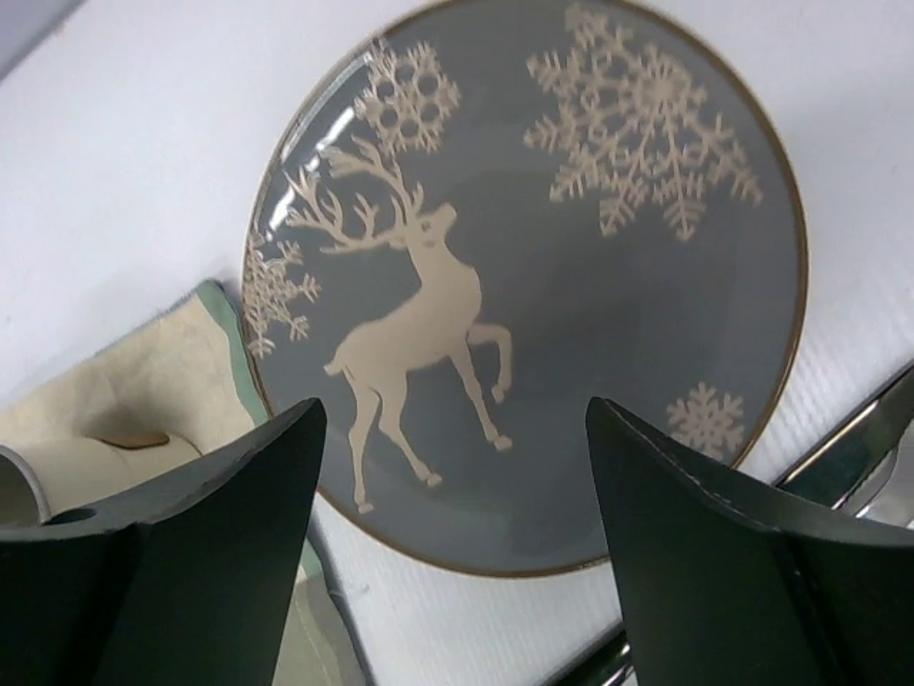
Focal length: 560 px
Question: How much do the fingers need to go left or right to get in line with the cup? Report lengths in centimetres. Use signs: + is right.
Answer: -15.5

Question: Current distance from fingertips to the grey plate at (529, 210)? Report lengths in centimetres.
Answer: 9.7

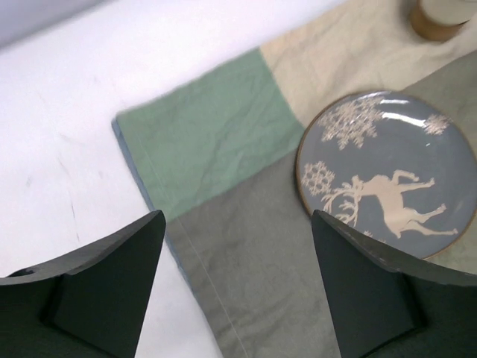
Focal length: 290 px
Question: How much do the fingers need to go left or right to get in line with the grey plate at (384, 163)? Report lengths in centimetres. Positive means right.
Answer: +17.7

